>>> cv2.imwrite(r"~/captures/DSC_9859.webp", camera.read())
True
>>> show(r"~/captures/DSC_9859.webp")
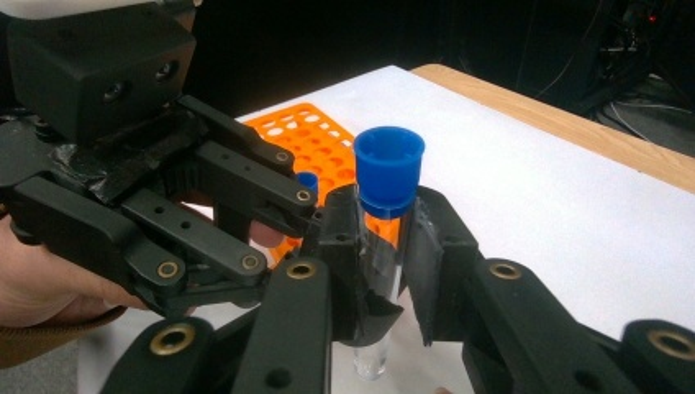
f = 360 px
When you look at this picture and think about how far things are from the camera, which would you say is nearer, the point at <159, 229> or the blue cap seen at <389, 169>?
blue cap seen at <389, 169>
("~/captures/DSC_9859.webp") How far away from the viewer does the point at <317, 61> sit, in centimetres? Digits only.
124.3
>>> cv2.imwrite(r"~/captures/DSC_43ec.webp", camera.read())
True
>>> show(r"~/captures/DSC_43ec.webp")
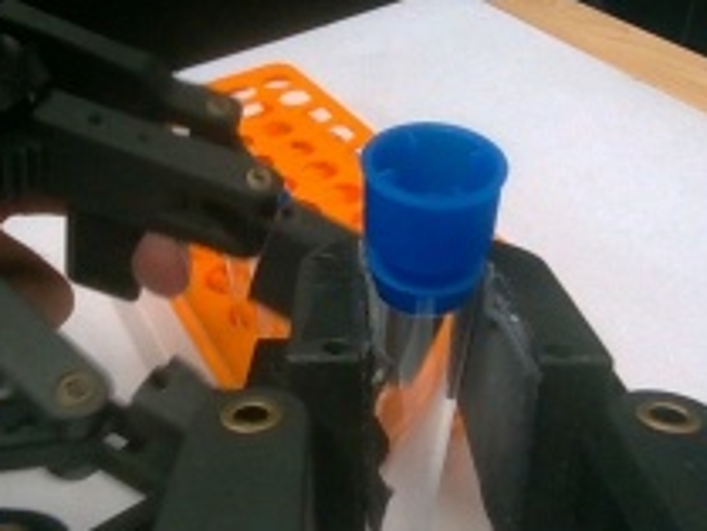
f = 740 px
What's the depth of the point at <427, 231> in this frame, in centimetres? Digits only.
6.9
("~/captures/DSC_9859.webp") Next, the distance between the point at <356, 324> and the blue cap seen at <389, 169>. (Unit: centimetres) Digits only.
3.9
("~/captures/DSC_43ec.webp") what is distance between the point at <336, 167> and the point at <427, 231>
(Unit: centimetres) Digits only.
28.5
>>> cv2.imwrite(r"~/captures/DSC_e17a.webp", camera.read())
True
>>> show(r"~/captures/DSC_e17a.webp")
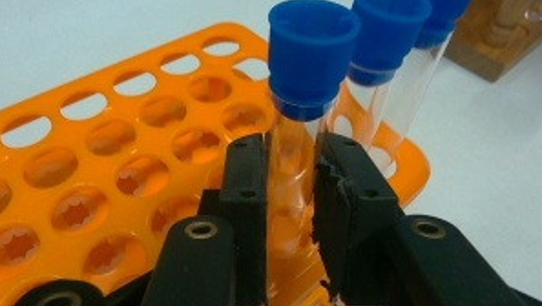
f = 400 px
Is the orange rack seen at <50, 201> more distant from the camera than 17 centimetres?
No
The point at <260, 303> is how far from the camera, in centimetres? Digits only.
8.4
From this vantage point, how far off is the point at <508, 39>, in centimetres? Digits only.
25.9
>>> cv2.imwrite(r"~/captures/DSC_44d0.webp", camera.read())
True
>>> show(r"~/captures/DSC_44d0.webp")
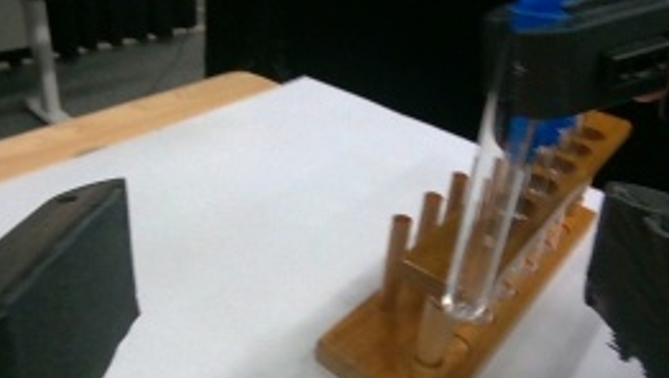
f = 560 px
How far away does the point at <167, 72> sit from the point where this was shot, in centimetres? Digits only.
217.3
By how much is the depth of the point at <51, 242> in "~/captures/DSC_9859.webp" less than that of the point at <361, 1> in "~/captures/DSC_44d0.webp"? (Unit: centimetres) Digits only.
104.3
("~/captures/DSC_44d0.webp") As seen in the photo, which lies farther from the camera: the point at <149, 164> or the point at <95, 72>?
point at <95, 72>
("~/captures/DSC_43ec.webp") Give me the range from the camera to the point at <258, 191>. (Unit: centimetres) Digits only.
14.5
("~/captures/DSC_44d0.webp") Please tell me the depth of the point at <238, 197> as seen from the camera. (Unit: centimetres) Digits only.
40.2
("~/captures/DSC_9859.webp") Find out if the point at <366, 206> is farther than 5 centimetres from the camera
Yes
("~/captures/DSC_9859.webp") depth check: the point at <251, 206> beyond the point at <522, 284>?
Yes
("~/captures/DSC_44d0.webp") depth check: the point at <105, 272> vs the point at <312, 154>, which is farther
point at <312, 154>
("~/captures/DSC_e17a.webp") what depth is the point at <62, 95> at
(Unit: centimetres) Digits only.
15.5
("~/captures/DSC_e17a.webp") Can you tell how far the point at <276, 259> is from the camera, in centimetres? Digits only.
10.0
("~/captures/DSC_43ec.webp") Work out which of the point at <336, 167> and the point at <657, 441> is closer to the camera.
point at <657, 441>
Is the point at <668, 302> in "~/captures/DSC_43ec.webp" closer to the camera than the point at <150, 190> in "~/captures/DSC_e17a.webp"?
No
